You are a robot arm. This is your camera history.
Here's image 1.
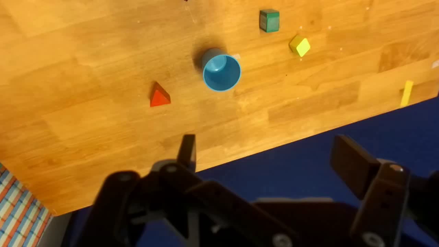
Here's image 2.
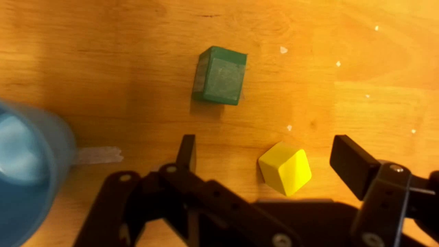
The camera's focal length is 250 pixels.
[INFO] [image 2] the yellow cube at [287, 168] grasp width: 0.05 m
